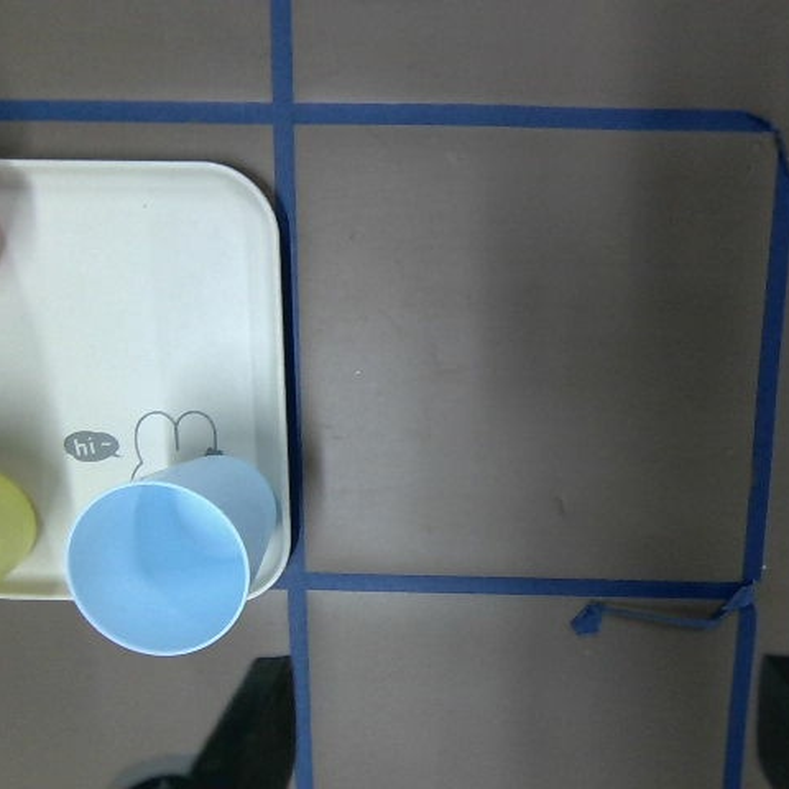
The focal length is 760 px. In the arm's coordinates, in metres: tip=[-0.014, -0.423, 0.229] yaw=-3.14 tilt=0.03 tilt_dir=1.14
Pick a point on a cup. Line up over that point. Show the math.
Cup: at (165, 549)
Where the gripper would land: (506, 448)
Gap right in the picture ≈ -0.170 m
Gap up in the picture ≈ -0.044 m
Picture right, in the arm's axes = (cos(yaw), sin(yaw)) = (cos(-3.14), sin(-3.14)) = (-1.000, -0.002)
Picture up, in the arm's axes = (-sin(yaw), cos(yaw)) = (0.002, -1.000)
Move = gap right * picture right + gap up * picture up = -0.170 * (-1.000, -0.002) + (-0.044) * (0.002, -1.000) = (0.170, 0.044) m
New position = tip + move = (-0.014, -0.423) + (0.170, 0.044) = (0.156, -0.379) m
Length of the move = sqrt(0.170^2 + 0.044^2) = 0.176 m
Lined up already (within 0.02 m)? 0.176 >= 0.02, so no
